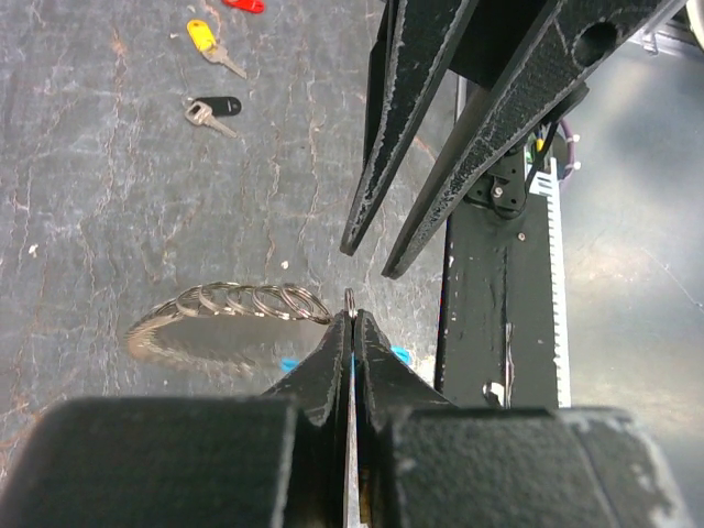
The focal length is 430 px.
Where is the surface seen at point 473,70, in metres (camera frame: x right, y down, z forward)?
(0.039, -0.066, 0.145)

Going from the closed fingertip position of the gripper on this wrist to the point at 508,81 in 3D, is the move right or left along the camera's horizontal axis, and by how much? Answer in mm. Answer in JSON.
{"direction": "right", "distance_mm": 37}

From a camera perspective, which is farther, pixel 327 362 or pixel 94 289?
pixel 94 289

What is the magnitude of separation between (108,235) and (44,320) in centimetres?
8.1

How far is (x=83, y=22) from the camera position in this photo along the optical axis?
0.44 metres

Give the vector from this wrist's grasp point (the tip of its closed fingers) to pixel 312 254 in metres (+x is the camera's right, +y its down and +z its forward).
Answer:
(-0.040, -0.028, 0.250)

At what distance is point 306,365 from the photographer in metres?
0.10

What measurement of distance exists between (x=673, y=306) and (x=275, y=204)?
1.439ft

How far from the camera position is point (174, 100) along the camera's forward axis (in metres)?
0.43

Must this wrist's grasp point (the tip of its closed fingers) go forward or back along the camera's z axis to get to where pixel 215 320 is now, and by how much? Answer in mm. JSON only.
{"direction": "forward", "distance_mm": 208}

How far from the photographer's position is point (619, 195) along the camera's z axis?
51.1 cm

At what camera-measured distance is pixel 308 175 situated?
1.409 ft

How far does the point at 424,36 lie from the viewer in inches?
3.96

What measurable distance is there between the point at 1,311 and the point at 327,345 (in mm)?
339

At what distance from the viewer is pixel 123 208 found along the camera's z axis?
1.232 ft

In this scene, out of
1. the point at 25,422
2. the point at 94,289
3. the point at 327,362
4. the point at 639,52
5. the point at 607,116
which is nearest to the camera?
the point at 327,362

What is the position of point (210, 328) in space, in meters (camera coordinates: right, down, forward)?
(-0.121, 0.052, 0.354)

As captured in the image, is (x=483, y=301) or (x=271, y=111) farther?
(x=271, y=111)

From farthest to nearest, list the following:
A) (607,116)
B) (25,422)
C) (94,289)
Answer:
1. (607,116)
2. (94,289)
3. (25,422)

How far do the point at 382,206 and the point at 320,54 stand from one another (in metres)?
0.20

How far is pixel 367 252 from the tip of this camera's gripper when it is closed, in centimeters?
26.5

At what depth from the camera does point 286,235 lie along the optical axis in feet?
1.31

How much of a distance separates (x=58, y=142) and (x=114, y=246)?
0.386 ft

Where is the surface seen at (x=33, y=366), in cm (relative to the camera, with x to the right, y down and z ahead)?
(-24.0, 7.5, 31.6)

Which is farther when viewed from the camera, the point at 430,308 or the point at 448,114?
the point at 448,114

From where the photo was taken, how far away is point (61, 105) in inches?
15.70
